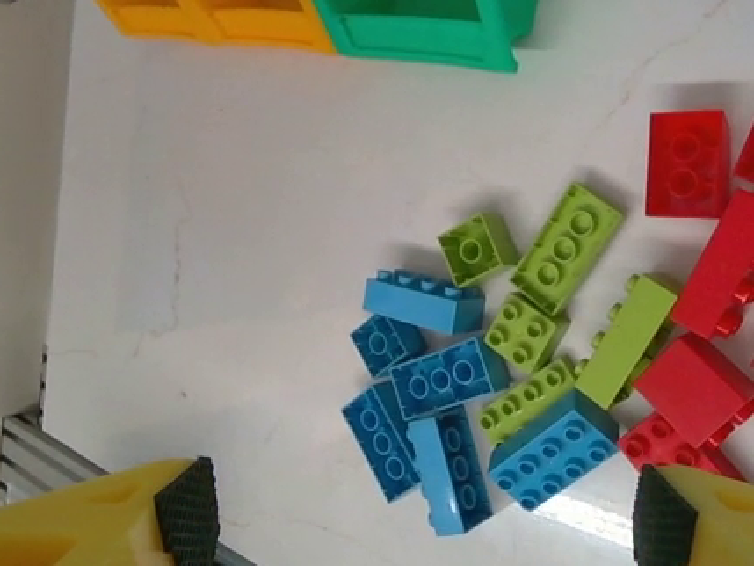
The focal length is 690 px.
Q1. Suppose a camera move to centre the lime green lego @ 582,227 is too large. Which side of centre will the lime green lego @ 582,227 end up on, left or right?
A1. left

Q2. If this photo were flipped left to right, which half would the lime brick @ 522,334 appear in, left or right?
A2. left

